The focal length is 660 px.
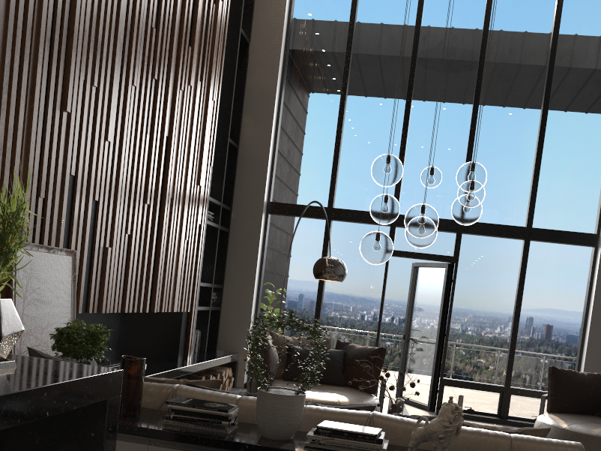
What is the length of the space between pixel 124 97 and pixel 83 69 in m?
0.65

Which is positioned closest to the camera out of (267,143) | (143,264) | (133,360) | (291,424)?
(291,424)

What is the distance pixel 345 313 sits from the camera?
28.7 ft

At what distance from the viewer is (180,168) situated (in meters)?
6.58

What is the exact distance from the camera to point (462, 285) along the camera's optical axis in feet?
27.9

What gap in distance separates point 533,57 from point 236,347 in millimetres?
5329

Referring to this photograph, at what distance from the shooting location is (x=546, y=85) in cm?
853

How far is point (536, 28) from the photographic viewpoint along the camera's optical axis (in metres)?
8.75

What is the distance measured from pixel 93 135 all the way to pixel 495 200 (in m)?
5.42

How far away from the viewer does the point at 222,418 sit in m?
2.77

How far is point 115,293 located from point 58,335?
243cm

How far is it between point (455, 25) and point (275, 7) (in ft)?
7.70

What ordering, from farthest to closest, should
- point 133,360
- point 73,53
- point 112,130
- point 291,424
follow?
point 112,130
point 73,53
point 133,360
point 291,424

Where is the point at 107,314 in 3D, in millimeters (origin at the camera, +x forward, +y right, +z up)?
(6258, -1840, -849)

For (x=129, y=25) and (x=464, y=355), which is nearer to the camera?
(x=129, y=25)

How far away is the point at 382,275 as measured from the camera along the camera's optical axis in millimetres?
8704

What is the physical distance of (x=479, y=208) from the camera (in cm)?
506

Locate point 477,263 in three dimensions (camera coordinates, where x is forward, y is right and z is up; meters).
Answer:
(8.51, 2.30, -0.48)

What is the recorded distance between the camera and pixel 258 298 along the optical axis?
8.87 meters

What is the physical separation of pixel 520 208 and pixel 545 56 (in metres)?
1.92

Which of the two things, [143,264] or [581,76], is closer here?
[143,264]

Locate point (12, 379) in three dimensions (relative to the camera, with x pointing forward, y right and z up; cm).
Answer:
(101, -45, -24)

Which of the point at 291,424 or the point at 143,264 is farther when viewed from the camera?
the point at 143,264
